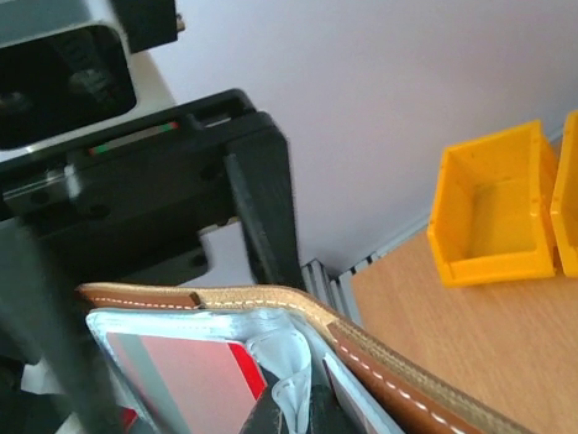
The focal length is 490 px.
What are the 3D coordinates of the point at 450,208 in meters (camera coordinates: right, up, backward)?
(0.194, 0.010, -0.585)

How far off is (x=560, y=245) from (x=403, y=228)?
0.988 feet

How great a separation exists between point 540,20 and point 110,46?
0.627 meters

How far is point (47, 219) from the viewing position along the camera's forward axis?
0.167 m

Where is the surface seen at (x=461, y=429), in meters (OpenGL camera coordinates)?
(0.024, -0.029, -0.065)

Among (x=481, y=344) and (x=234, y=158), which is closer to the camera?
(x=234, y=158)

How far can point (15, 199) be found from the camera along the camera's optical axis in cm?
15.7

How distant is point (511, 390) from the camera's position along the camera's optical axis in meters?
0.454

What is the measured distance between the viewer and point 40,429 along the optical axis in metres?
2.801

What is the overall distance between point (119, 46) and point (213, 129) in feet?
0.163

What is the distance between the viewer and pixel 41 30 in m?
0.104

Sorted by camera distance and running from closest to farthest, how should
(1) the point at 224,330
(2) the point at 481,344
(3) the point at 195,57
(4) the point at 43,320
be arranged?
1. (1) the point at 224,330
2. (4) the point at 43,320
3. (2) the point at 481,344
4. (3) the point at 195,57

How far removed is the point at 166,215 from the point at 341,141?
504 mm

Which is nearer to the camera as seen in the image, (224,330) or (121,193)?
(224,330)

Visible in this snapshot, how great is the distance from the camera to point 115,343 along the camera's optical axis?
5.16 inches

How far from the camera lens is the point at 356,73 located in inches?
24.01

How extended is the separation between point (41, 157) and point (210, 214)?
0.207ft

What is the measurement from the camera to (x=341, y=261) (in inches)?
30.80

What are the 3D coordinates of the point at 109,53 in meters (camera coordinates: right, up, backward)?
(-0.044, 0.040, -0.120)

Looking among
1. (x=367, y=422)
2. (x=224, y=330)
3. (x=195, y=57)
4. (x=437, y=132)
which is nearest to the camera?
(x=367, y=422)

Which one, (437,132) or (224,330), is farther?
(437,132)

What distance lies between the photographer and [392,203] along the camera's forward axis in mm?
729

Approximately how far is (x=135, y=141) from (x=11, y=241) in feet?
0.160
